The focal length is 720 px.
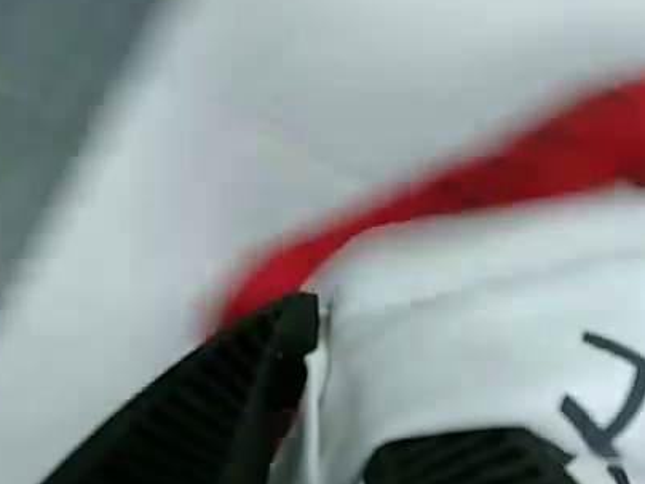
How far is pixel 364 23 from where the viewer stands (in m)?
0.327

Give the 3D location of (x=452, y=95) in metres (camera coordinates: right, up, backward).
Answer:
(0.057, 0.064, -0.309)

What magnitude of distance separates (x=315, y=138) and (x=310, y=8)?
65 millimetres

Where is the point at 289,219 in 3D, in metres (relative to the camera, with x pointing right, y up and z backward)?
(-0.015, 0.010, -0.322)

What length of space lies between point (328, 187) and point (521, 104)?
0.090 m

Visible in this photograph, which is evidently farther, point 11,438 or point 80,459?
point 11,438

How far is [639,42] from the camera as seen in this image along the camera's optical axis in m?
0.289

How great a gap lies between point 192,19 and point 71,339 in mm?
166

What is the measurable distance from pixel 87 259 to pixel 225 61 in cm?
11.7

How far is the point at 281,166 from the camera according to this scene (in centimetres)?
32.8

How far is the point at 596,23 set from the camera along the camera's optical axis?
295 millimetres

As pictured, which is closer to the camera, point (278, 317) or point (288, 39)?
point (278, 317)

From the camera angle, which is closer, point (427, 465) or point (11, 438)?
point (427, 465)

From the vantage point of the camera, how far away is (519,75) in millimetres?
301

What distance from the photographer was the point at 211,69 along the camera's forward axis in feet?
1.150

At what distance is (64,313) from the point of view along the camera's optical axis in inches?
14.06

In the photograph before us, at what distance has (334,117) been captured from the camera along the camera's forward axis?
32.4 cm

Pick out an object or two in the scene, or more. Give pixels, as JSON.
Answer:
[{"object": "white shirt", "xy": [599, 288]}]
